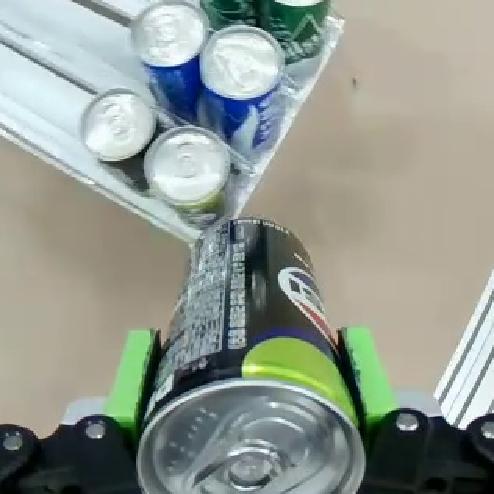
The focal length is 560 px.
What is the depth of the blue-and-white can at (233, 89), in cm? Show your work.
Physical size ≈ 4.6 cm
Opposite edges: (205, 89), (279, 89)
Size in pixels = 279 - 205 = 74 px
Depth = focal length · physical size / size in pixels = 560 · 4.6 / 74 = 34.8 cm
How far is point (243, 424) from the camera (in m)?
0.105
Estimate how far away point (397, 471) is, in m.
0.089
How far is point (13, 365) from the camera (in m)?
0.448
